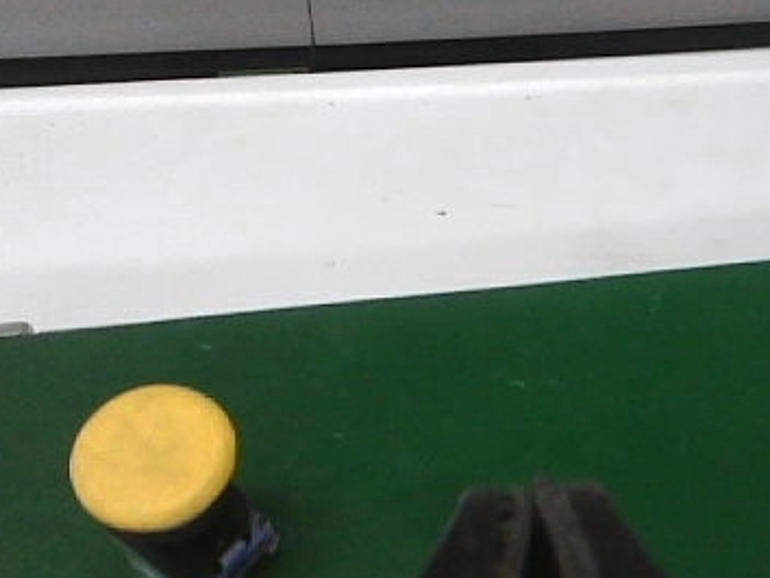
Operator: Is the yellow button thinner than 8 cm in width?
Robot: Yes
Operator: Determine whether the yellow button must move left or right to become horizontally centred in the image.
Robot: Right
